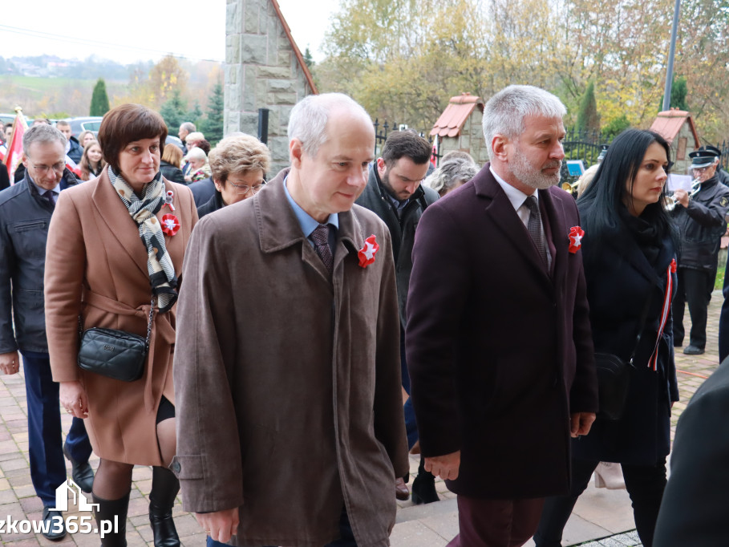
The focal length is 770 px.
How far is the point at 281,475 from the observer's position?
2.29m

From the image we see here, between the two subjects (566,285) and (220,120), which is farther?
(220,120)

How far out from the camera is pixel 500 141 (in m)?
2.85

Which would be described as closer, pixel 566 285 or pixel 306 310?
pixel 306 310

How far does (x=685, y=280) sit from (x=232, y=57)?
581 centimetres

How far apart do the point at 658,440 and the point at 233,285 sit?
2085 mm

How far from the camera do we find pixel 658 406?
11.0 feet

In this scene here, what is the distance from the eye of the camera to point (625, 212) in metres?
3.35

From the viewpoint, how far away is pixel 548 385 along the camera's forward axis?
111 inches

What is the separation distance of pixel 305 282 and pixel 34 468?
2.54 metres

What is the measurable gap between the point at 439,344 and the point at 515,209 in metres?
0.58

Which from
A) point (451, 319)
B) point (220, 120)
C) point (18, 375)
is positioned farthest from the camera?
point (220, 120)

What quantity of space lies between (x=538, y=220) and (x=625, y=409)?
1020 millimetres

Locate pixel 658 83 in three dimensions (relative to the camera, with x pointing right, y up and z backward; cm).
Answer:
(1208, 779, -3192)

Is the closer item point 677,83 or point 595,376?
point 595,376

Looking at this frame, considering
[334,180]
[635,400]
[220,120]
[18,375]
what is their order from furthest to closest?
[220,120], [18,375], [635,400], [334,180]

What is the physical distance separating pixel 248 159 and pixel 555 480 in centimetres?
221

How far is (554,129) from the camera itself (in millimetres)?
2794

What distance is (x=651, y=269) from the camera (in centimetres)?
330

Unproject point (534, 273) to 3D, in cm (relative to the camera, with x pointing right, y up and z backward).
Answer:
(60, 0, -275)

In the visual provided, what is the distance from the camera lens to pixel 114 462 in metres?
3.36

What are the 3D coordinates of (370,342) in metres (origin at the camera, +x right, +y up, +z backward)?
(0.02, -0.22, -2.42)

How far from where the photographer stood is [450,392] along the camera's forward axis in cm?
272
